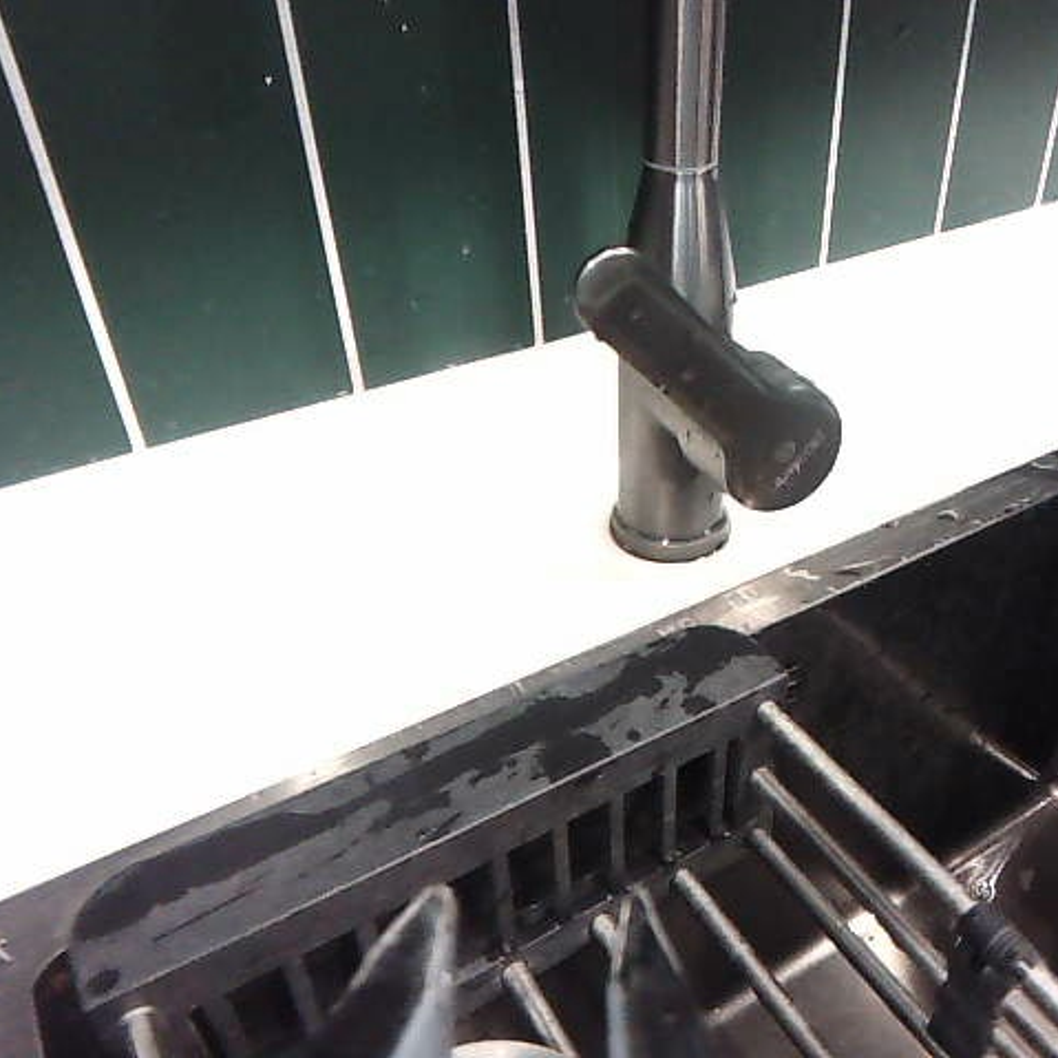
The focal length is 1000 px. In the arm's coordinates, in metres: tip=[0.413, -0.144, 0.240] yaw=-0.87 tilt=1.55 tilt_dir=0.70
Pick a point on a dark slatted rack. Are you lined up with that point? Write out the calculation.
Dark slatted rack: at (575, 771)
Where the gripper would land if lowered vertically: below the picture
Gap right in the picture ~ -0.020 m
Gap up in the picture ~ 0.153 m
Picture right, in the arm's axes = (cos(yaw), sin(yaw)) = (cos(-0.87), sin(-0.87)) = (0.645, -0.764)
Picture up, in the arm's axes = (-sin(yaw), cos(yaw)) = (0.764, 0.645)
Move = gap right * picture right + gap up * picture up = -0.020 * (0.645, -0.764) + 0.153 * (0.764, 0.645) = (0.104, 0.114) m
New position = tip + move = (0.413, -0.144) + (0.104, 0.114) = (0.517, -0.030) m
Length of the move = sqrt(0.104**2 + 0.114**2) = 0.154 m
Lined up (within 0.02 m)? 0.154 >= 0.02, so no
